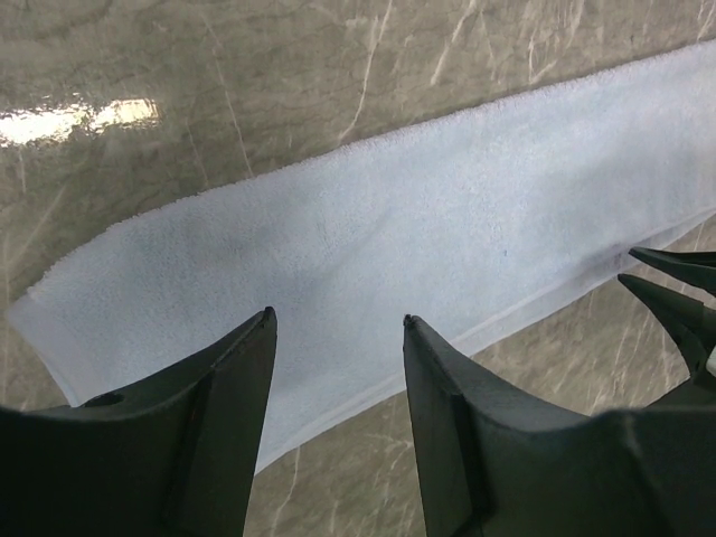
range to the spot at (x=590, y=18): 310 mm.
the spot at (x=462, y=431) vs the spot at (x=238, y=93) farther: The spot at (x=238, y=93).
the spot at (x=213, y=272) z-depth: 229 mm.
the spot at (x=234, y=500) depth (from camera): 103 mm.
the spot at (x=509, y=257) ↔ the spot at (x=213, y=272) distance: 209 mm.
